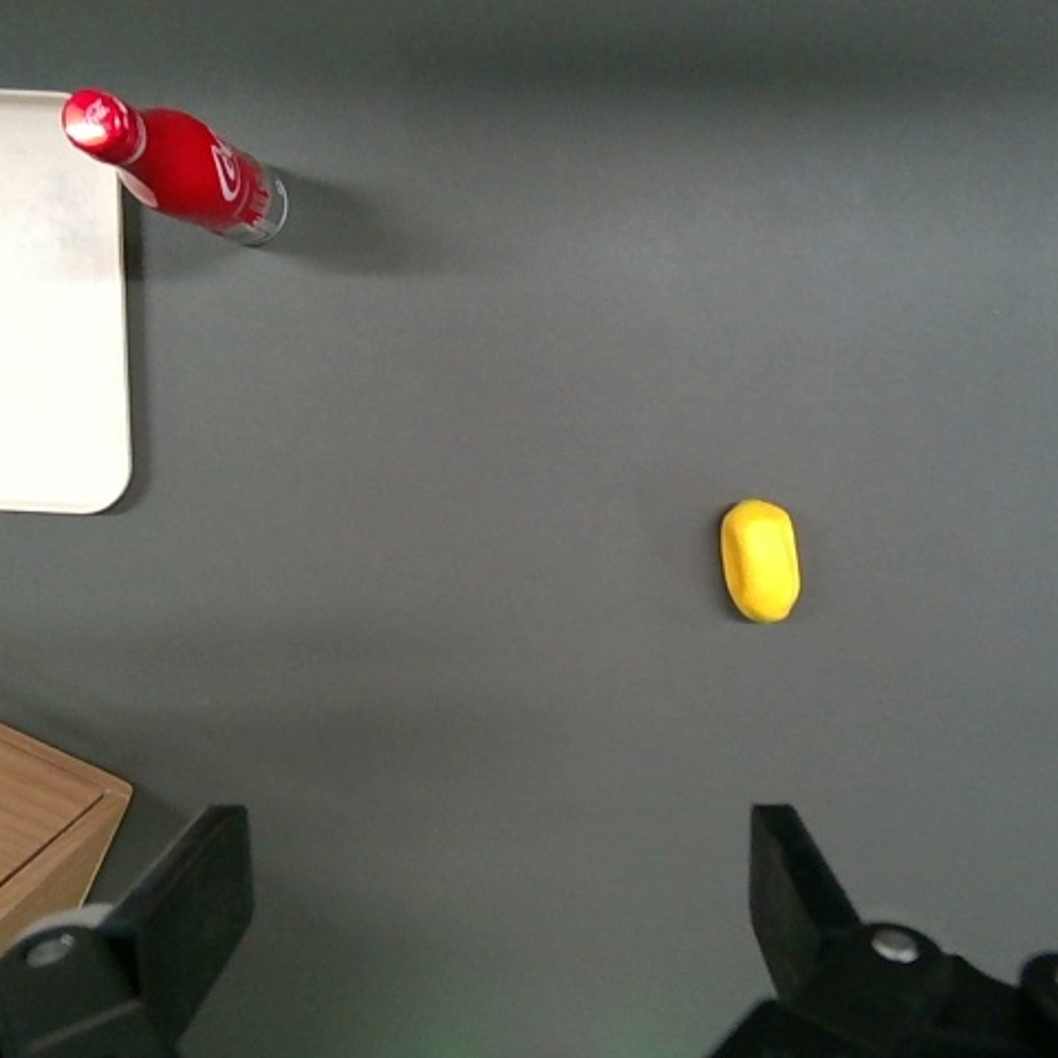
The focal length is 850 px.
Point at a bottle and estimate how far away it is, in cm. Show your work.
Position in the image: (177, 166)
Edge pixels: (152, 207), (196, 119)
Size in pixels = sqrt((196 - 152)^2 + (207 - 119)^2) = 98 px
Real size: about 5.0 cm
Depth = focal length * real size / size in pixels = 850 * 5.0 / 98 = 43.4 cm
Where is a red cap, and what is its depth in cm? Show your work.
Position in the image: (100, 122)
Edge pixels: (90, 152), (115, 101)
Size in pixels = sqrt((115 - 90)^2 + (152 - 101)^2) = 57 px
Real size: about 2.5 cm
Depth = focal length * real size / size in pixels = 850 * 2.5 / 57 = 37.3 cm
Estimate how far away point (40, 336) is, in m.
0.559
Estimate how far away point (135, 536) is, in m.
0.583
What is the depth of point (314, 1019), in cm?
65.0
